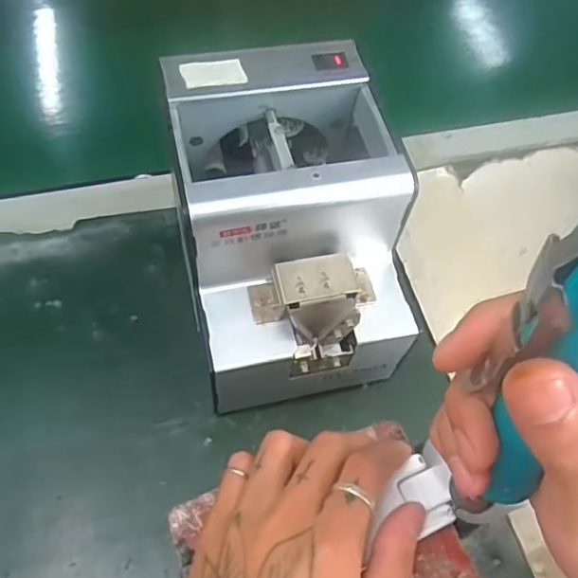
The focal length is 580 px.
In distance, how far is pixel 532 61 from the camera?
1032 millimetres

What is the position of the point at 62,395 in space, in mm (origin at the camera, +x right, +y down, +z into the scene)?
(-151, 71, 382)

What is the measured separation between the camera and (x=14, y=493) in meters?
0.352

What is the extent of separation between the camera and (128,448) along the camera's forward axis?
37.0 centimetres

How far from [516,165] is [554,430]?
404mm

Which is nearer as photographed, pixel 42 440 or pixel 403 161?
pixel 403 161

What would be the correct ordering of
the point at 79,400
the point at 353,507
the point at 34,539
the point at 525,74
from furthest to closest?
1. the point at 525,74
2. the point at 79,400
3. the point at 34,539
4. the point at 353,507

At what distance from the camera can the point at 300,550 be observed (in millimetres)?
249

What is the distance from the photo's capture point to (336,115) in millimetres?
369

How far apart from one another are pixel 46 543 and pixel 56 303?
161 mm

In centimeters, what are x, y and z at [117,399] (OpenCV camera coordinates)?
(-11.5, 7.4, 38.6)

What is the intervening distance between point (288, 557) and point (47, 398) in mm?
212

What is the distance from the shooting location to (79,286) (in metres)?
0.423

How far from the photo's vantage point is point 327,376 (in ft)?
1.209

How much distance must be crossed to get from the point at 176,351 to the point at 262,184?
6.31 inches

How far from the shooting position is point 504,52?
3.379 feet

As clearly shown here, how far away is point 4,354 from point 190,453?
0.146 m

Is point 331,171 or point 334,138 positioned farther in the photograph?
point 334,138

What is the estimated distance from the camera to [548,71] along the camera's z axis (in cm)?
102.5

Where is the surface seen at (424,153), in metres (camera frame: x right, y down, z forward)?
(0.123, -0.124, 0.523)

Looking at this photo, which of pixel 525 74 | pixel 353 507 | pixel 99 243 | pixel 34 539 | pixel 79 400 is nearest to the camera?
pixel 353 507

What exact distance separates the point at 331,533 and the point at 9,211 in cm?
35.9
